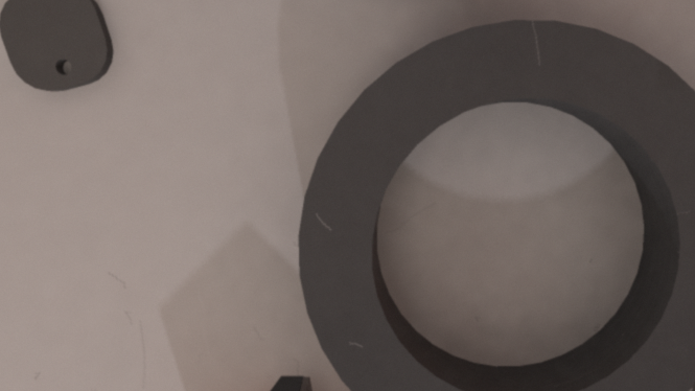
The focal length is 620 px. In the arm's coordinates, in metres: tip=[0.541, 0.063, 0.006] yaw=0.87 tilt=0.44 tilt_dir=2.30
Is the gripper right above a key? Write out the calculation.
Key: pixel (55, 36)
Where the gripper would land: (475, 315)
Offset right in the image ~ -0.109 m
Offset up in the image ~ 0.078 m
Image right, in the arm's axes = (cos(yaw), sin(yaw)) = (cos(0.87), sin(0.87)) = (0.645, 0.764)
Image up, in the arm's axes = (-sin(yaw), cos(yaw)) = (-0.764, 0.645)
Move = offset right * image right + offset up * image up = -0.109 * (0.645, 0.764) + 0.078 * (-0.764, 0.645) = (-0.130, -0.033) m
Target = tip + move = (0.541, 0.063) + (-0.130, -0.033) = (0.411, 0.030) m
Distance to move = sqrt((-0.130)**2 + (-0.033)**2) = 0.134 m
Lined up (within 0.02 m)? 0.134 >= 0.02, so no
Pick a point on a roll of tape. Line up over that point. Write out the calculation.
Roll of tape: pixel (657, 304)
Where the gripper would land: (475, 315)
Offset right in the image ~ 0.045 m
Offset up in the image ~ 0.008 m
Image right, in the arm's axes = (cos(yaw), sin(yaw)) = (cos(0.87), sin(0.87)) = (0.645, 0.764)
Image up, in the arm's axes = (-sin(yaw), cos(yaw)) = (-0.764, 0.645)
Move = offset right * image right + offset up * image up = 0.045 * (0.645, 0.764) + 0.008 * (-0.764, 0.645) = (0.023, 0.040) m
Target = tip + move = (0.541, 0.063) + (0.023, 0.040) = (0.564, 0.103) m
Distance to move = sqrt(0.023**2 + 0.040**2) = 0.046 m
Lined up to begin with (within 0.02 m)? 0.046 >= 0.02, so no
